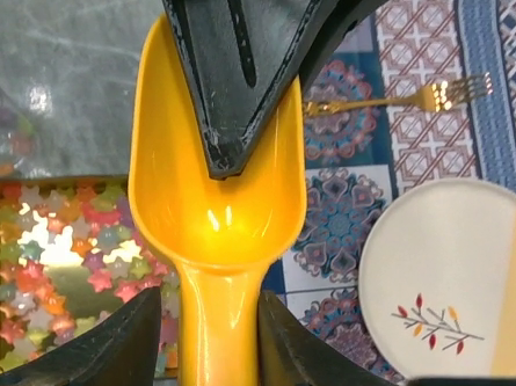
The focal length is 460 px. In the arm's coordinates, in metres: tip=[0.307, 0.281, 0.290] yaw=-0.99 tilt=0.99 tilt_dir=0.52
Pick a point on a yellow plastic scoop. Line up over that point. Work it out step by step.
Yellow plastic scoop: at (222, 231)
Going straight down, the gripper lands at: (205, 300)
Error right in the picture: about 0.007 m
Error up in the picture: about 0.028 m
Picture right, in the arm's axes = (cos(yaw), sin(yaw)) = (cos(-0.99), sin(-0.99)) = (0.549, -0.836)
Picture up, in the arm's axes = (-sin(yaw), cos(yaw)) = (0.836, 0.549)
Move = error right * picture right + error up * picture up = 0.007 * (0.549, -0.836) + 0.028 * (0.836, 0.549) = (0.027, 0.010) m
Target = tip + move = (0.307, 0.281) + (0.027, 0.010) = (0.334, 0.291) m
Distance to move = sqrt(0.027^2 + 0.010^2) = 0.029 m
Lined up before moving (within 0.02 m)? 0.029 >= 0.02, so no
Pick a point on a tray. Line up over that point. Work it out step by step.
Tray: at (49, 281)
Going straight down, the gripper lands at: (205, 300)
Error right in the picture: about -0.131 m
Error up in the picture: about 0.015 m
Picture right, in the arm's axes = (cos(yaw), sin(yaw)) = (cos(-0.99), sin(-0.99)) = (0.549, -0.836)
Picture up, in the arm's axes = (-sin(yaw), cos(yaw)) = (0.836, 0.549)
Move = error right * picture right + error up * picture up = -0.131 * (0.549, -0.836) + 0.015 * (0.836, 0.549) = (-0.059, 0.118) m
Target = tip + move = (0.307, 0.281) + (-0.059, 0.118) = (0.248, 0.399) m
Distance to move = sqrt((-0.059)^2 + 0.118^2) = 0.132 m
Lined up before moving (within 0.02 m)? 0.132 >= 0.02, so no
